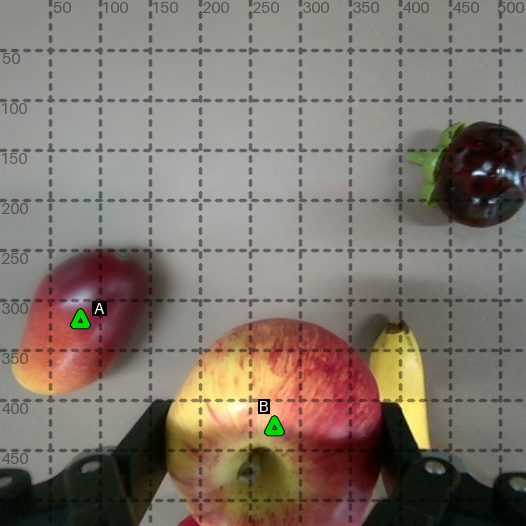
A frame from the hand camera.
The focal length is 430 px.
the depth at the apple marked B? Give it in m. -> 0.120
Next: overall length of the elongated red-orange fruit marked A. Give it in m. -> 0.111
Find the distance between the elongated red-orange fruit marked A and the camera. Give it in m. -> 0.268
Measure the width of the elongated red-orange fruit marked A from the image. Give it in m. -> 0.064
